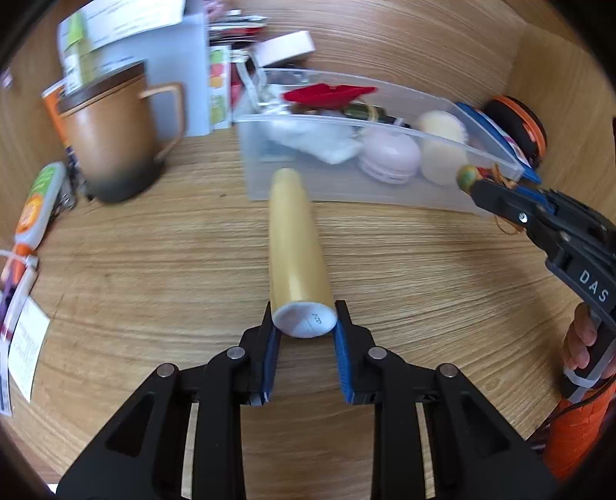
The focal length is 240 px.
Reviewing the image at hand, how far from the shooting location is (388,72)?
303 millimetres

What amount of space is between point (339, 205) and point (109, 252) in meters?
0.19

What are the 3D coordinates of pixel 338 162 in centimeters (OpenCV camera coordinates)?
(2.0, -5.7, 14.9)

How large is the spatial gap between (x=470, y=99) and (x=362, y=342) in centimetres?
52.6

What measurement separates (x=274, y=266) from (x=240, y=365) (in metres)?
0.05

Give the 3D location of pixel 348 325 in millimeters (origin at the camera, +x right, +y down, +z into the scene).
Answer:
(17, 32, 97)

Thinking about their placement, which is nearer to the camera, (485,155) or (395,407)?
(395,407)

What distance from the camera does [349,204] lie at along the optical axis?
7.51 inches

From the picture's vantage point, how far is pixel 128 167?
0.15m

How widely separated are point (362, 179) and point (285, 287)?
10.8 cm

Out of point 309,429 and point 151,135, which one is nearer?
point 309,429

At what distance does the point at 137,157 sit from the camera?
0.488 feet

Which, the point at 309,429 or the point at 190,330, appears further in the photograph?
the point at 190,330

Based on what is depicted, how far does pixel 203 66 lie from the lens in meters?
0.18

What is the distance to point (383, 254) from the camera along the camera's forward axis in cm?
16.5

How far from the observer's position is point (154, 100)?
7.58 inches

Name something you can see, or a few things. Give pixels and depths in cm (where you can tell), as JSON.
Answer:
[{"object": "yellow sunscreen bottle", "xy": [295, 239], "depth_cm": 11.1}, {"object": "clear plastic bin", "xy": [347, 189]}, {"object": "charm", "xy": [468, 178], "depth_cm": 12.1}]

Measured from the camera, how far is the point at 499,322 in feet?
0.45
